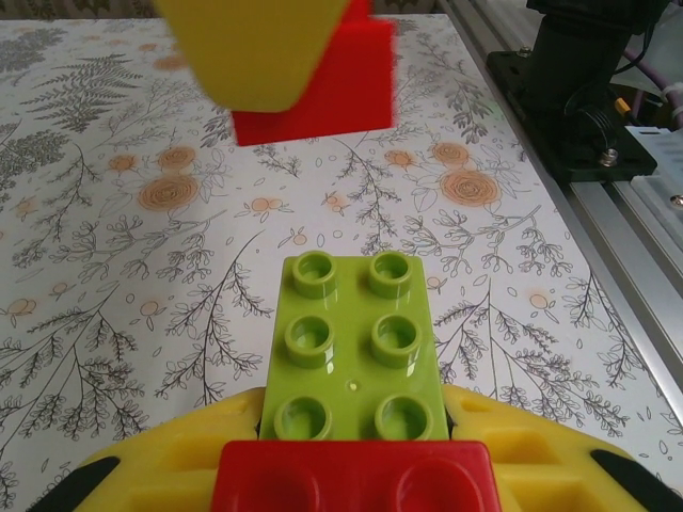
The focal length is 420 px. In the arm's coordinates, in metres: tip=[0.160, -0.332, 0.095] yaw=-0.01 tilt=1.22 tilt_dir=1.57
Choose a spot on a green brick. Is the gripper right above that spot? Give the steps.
Green brick: pixel (354, 370)
Going straight down, the gripper lands at: (353, 408)
Offset right in the picture ~ 0.001 m
Offset up in the picture ~ -0.003 m
Picture right, in the arm's axes = (cos(yaw), sin(yaw)) = (cos(-0.01), sin(-0.01)) = (1.000, -0.010)
Picture up, in the arm's axes = (-sin(yaw), cos(yaw)) = (0.010, 1.000)
Move = offset right * picture right + offset up * picture up = 0.001 * (1.000, -0.010) + (-0.003) * (0.010, 1.000) = (0.001, -0.003) m
Goal = tip + move = (0.160, -0.332) + (0.001, -0.003) = (0.161, -0.335) m
Distance to move = sqrt(0.001**2 + (-0.003)**2) = 0.003 m
Lined up (within 0.02 m)? 0.003 < 0.02, so yes
